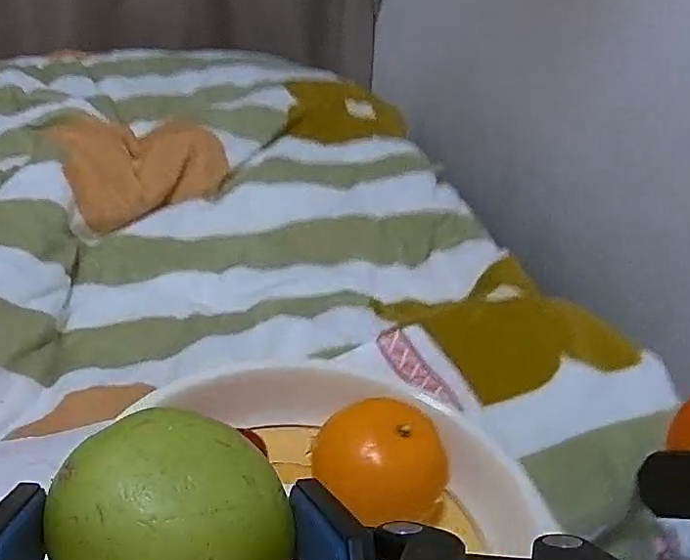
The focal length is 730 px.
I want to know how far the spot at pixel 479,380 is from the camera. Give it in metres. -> 0.555 metres
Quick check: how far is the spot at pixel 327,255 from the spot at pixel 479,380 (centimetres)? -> 27.8 centimetres
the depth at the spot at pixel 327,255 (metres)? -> 0.783 metres
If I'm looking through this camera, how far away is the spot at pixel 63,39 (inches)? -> 48.1 inches
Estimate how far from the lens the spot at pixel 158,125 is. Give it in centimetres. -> 94.3 centimetres
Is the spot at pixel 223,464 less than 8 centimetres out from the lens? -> nope
